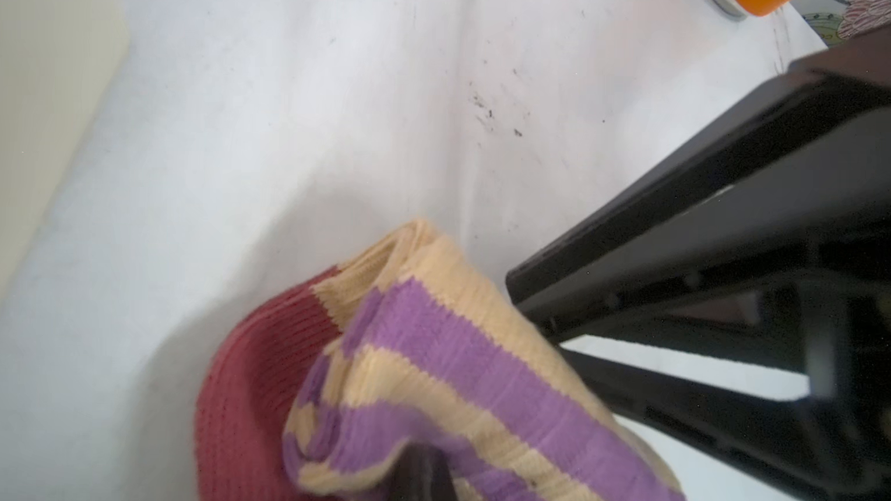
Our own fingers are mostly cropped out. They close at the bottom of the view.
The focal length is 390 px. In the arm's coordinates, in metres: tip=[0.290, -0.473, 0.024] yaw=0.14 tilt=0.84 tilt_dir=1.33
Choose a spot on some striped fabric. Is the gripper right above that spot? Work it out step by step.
Striped fabric: pixel (473, 369)
Spot straight below the gripper: (401, 464)
Error right in the image ≈ 0.002 m
Error up in the image ≈ 0.022 m
Image right, in the arm's axes = (cos(yaw), sin(yaw)) = (cos(0.14), sin(0.14)) = (0.990, 0.140)
Image up, in the arm's axes = (-sin(yaw), cos(yaw)) = (-0.140, 0.990)
Move = error right × image right + error up × image up = 0.002 × (0.990, 0.140) + 0.022 × (-0.140, 0.990) = (-0.001, 0.022) m
Goal = tip + move = (0.290, -0.473) + (-0.001, 0.022) = (0.289, -0.451) m
Distance to move = √((-0.001)² + 0.022²) = 0.022 m
Lined up (within 0.02 m)? 0.022 ≥ 0.02, so no
